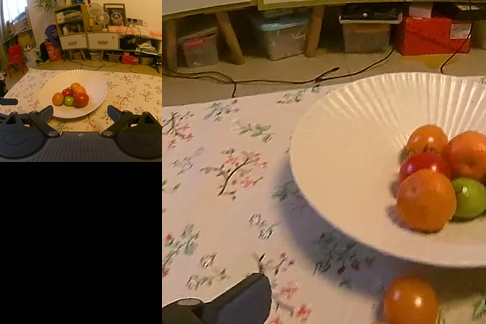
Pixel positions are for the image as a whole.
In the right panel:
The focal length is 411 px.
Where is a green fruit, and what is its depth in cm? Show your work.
Location: (470, 199)
Opposite edges: (470, 178), (471, 220)
Size in pixels = sqrt((471 - 470)^2 + (220 - 178)^2) = 42 px
Physical size ≈ 2.7 cm
Depth = focal length * physical size / size in pixels = 411 * 2.7 / 42 = 26.4 cm
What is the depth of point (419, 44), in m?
1.20
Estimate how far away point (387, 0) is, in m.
1.08
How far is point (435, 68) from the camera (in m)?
1.16
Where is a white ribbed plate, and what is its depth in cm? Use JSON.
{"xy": [344, 141], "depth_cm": 30.6}
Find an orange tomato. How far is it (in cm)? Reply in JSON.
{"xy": [411, 306], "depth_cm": 21.4}
